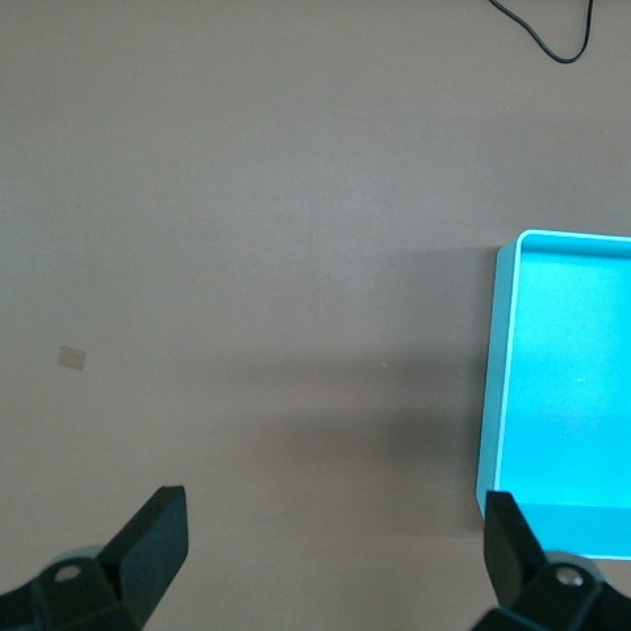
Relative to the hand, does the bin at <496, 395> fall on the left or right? right
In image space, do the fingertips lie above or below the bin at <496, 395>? below
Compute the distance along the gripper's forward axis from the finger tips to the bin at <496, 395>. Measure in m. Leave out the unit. 0.352
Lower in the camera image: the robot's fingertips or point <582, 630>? point <582, 630>
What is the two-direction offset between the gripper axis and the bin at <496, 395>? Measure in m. right: 0.140 / down: 0.061
